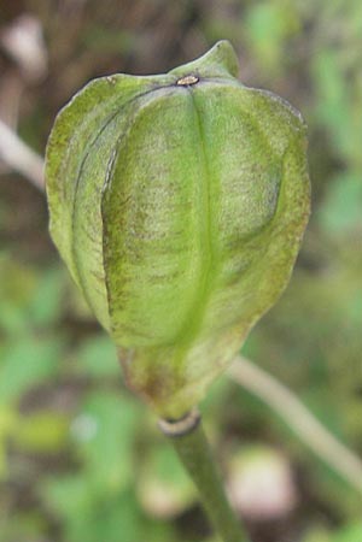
**At what distance from the camera does the seed pod seen at (176, 214) appear?**
11.8 centimetres

**Guess how far pixel (274, 151) is from the lens.**
11.7 centimetres

**is pixel (291, 204) further away than 20 centimetres from cam**
No

**depth from camera for pixel (149, 196)**
11.7 centimetres

**Is distance camera to pixel (63, 171) smaller than 27 centimetres?**
Yes

**What's the straight distance from pixel (274, 151) over to the seed pod seen at (176, 214)?**
1.0 centimetres

